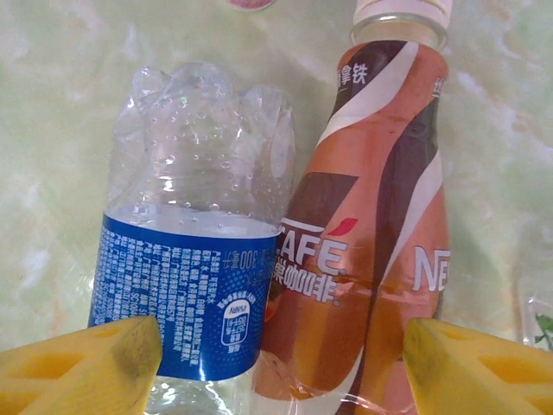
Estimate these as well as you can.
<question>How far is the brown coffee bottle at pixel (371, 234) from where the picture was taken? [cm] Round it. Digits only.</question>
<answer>9</answer>
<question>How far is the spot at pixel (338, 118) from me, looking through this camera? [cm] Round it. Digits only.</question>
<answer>11</answer>
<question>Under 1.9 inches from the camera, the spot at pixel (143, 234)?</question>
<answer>No</answer>
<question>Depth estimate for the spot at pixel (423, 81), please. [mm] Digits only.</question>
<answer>100</answer>
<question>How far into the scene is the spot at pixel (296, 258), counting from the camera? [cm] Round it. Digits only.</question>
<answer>10</answer>
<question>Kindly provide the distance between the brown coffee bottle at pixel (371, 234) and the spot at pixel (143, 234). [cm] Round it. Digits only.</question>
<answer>6</answer>
